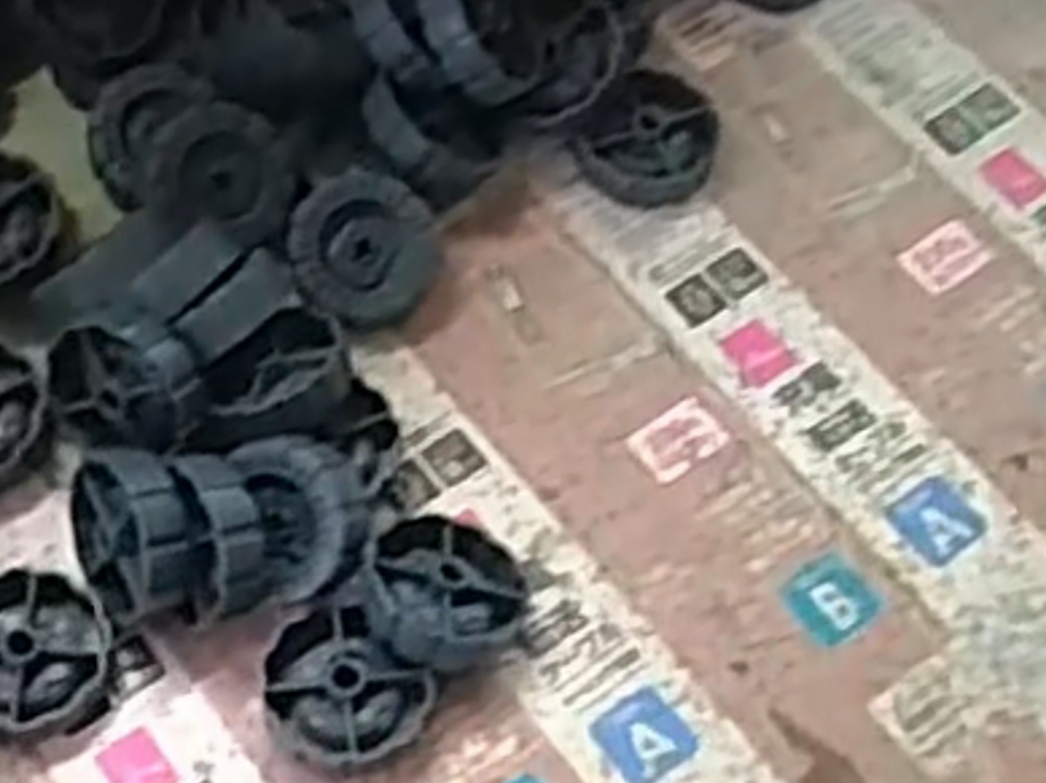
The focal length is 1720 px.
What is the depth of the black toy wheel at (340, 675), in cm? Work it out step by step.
Edges: (280, 630), (410, 746)
Real size: about 4.0 cm
Size in pixels = sqrt((410 - 280)^2 + (746 - 630)^2) = 174 px
Depth = focal length * real size / size in pixels = 1720 * 4.0 / 174 = 39.5 cm
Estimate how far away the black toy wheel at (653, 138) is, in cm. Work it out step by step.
Edges: (700, 90), (604, 195)
Real size: about 3.8 cm
Size in pixels = sqrt((700 - 604)^2 + (195 - 90)^2) = 142 px
Depth = focal length * real size / size in pixels = 1720 * 3.8 / 142 = 46.0 cm
